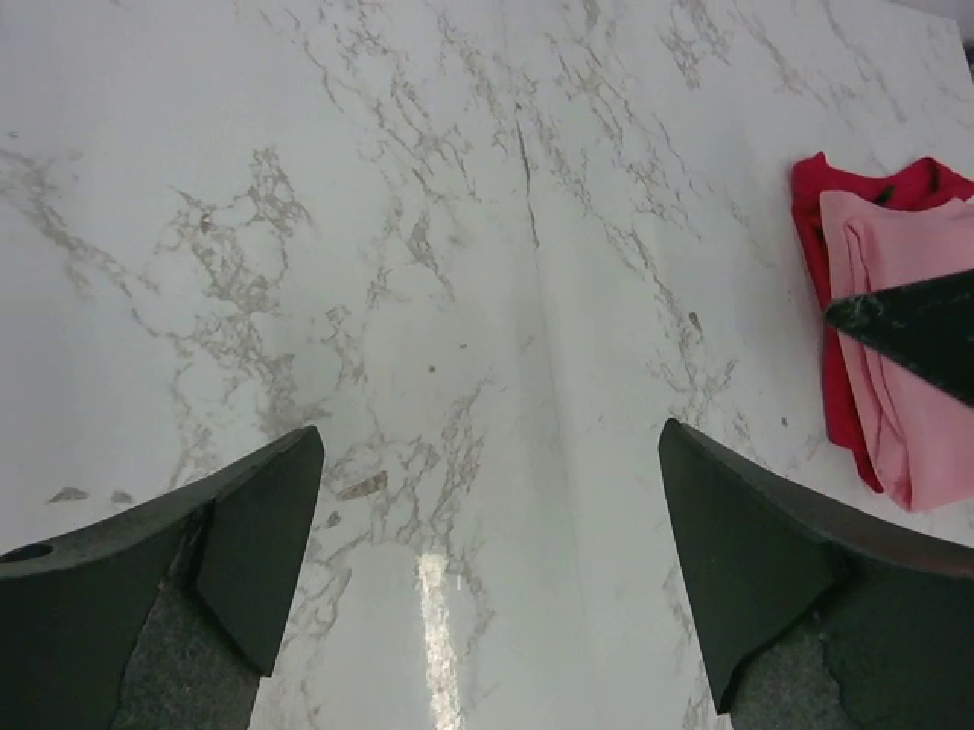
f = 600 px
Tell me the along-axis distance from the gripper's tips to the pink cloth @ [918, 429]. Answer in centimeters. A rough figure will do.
Along the gripper's pointing direction, the pink cloth @ [918, 429] lies ahead of the fingertips by 13 centimeters.
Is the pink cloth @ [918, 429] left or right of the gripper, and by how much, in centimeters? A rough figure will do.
Laterally, the pink cloth @ [918, 429] lies away from the gripper tips by 27 centimeters right.
